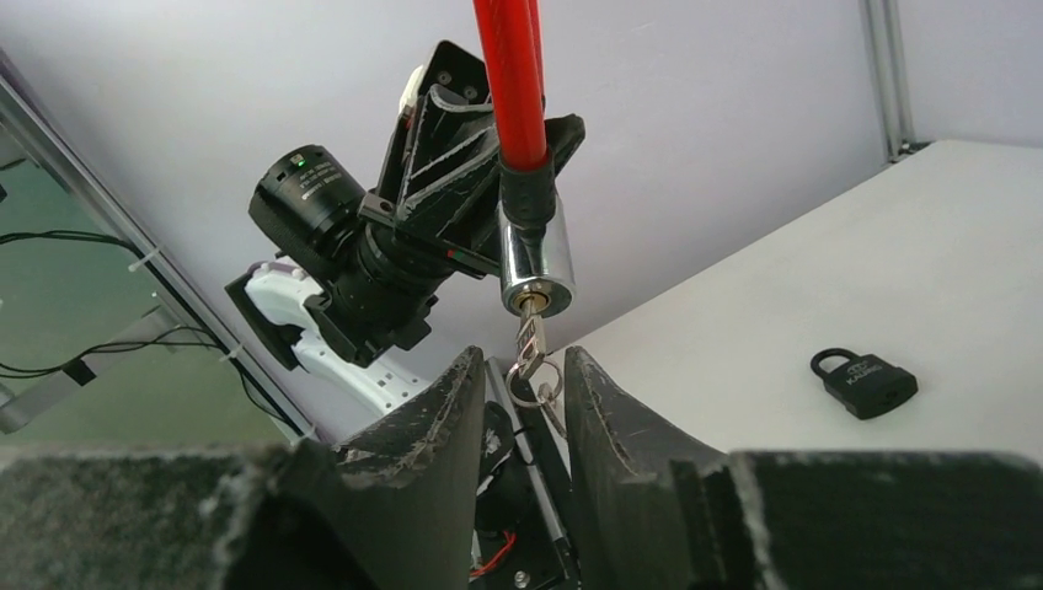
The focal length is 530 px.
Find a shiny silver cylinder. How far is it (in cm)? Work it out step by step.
Location: (534, 264)
Opposite edges: (502, 264), (569, 255)
Size in the image = sqrt((569 - 502)^2 + (264 - 255)^2) = 68 px
True size ≈ 2.2 cm
Distance = focal length * true size / size in the image = 530 * 2.2 / 68 = 17.1 cm
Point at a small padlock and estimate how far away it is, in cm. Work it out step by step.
Location: (871, 386)
Opposite edges: (811, 360), (901, 403)
Size in the image = sqrt((901 - 811)^2 + (403 - 360)^2) = 100 px
True size ≈ 8.5 cm
Distance = focal length * true size / size in the image = 530 * 8.5 / 100 = 45.0 cm
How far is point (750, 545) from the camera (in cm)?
3.3
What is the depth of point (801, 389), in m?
0.51
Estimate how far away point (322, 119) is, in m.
0.65
